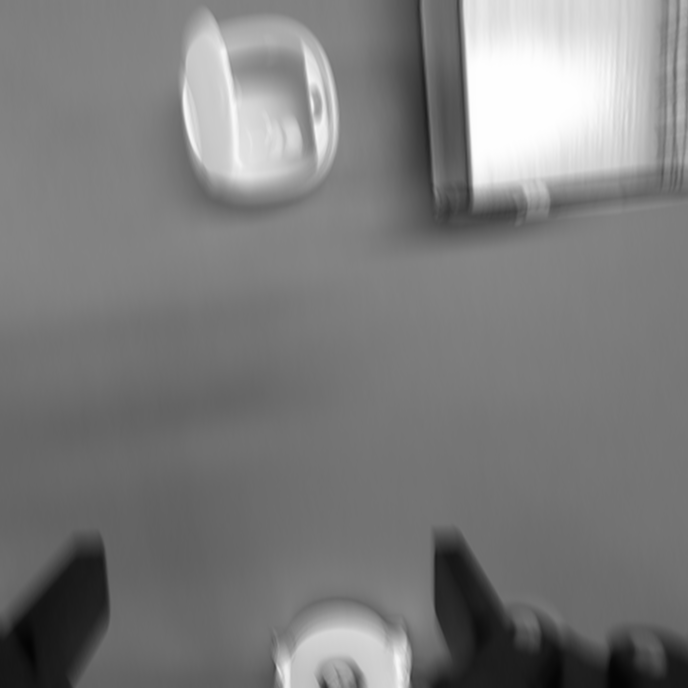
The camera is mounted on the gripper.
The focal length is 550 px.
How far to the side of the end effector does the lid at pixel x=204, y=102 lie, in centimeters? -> left 7.8 cm
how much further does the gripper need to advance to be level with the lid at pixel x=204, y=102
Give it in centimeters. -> 32.1 cm
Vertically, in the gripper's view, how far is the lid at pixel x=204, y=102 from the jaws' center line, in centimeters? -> up 21.1 cm
